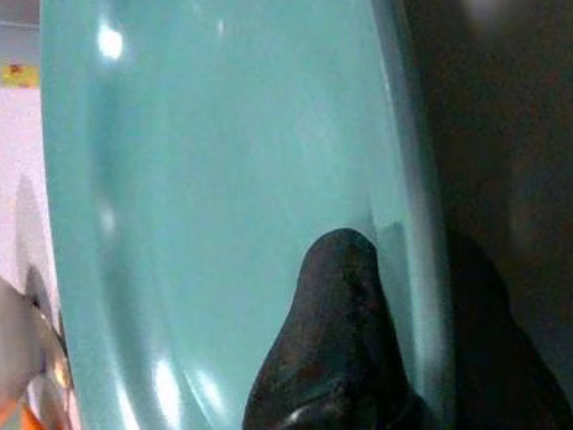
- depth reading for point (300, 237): 12 centimetres
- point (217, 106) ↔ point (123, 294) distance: 9 centimetres
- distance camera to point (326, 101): 10 centimetres
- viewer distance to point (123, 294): 21 centimetres
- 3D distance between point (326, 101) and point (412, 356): 5 centimetres
